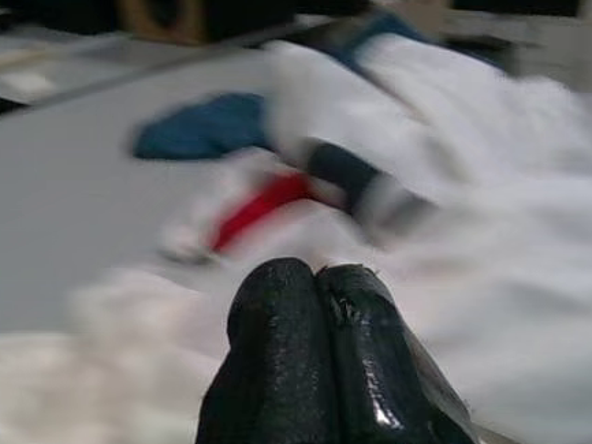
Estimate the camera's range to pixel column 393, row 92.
11.5 inches.
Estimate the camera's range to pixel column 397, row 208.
9.1 inches.
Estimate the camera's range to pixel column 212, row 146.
20.2 inches.
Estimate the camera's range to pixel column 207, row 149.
20.2 inches.
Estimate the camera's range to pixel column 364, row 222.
9.3 inches.
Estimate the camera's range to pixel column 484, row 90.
12.5 inches.
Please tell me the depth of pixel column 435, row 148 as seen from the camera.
Pixel column 435, row 148 sits about 10.0 inches away.
